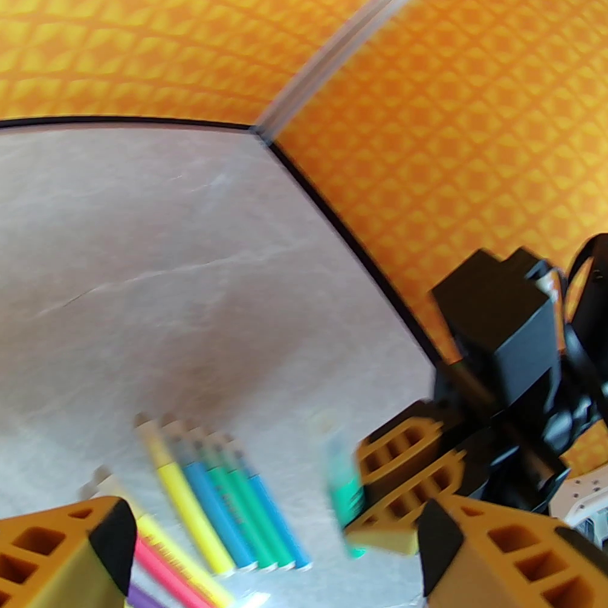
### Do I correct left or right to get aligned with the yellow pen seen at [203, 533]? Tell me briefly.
Should be left.

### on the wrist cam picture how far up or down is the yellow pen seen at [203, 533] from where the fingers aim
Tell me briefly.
You need 17.8 centimeters down.

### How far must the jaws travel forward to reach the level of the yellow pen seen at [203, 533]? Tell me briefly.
Still 10.0 centimeters.

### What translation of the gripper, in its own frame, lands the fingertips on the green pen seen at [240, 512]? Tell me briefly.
It's 1.0 centimeters left, 18.5 centimeters down and 12.6 centimeters forward.

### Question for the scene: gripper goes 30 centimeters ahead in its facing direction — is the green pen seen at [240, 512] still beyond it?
No

